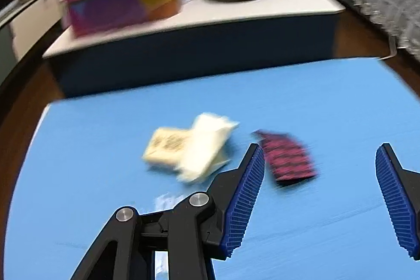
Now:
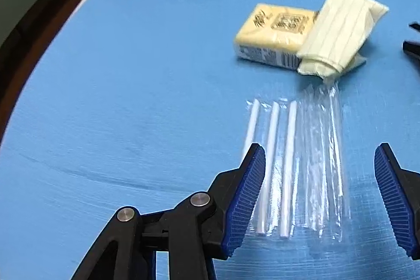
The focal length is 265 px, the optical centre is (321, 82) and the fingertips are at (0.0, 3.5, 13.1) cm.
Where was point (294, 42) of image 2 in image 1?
[175, 158]
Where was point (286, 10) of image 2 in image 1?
[174, 132]
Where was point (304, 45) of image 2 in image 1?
[180, 160]
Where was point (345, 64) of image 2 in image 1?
[202, 173]
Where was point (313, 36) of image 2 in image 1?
[184, 153]
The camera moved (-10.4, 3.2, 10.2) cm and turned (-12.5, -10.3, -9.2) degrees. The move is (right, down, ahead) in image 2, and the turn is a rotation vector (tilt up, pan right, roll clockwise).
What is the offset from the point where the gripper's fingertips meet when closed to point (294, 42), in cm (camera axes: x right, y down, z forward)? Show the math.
Match in image 1: (175, 158)
Lens distortion: too large to triangulate
Depth ≈ 19.2 cm
Right of the camera = (x - centre x) × depth / focal length = (294 - 321) × 19.2 / 265 = -2.0 cm
Down from the camera = (y - centre y) × depth / focal length = (42 - 82) × 19.2 / 265 = -2.9 cm
From the fingertips = (right, down, depth) - fingertips = (-2.0, -2.9, 19.2) - (0.0, 3.5, 13.1) = (-2.0, -6.4, 6.1) cm
Between the fingers? no
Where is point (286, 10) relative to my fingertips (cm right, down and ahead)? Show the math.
Match in image 1: (174, 132)
Lens distortion: too large to triangulate
Depth ≈ 22.2 cm
Right of the camera ≈ -3.0 cm
Down from the camera ≈ -6.3 cm
From the fingertips = (right, down, depth) - fingertips = (-3.0, -6.3, 22.2) - (0.0, 3.5, 13.1) = (-3.0, -9.8, 9.1) cm
Between the fingers? no
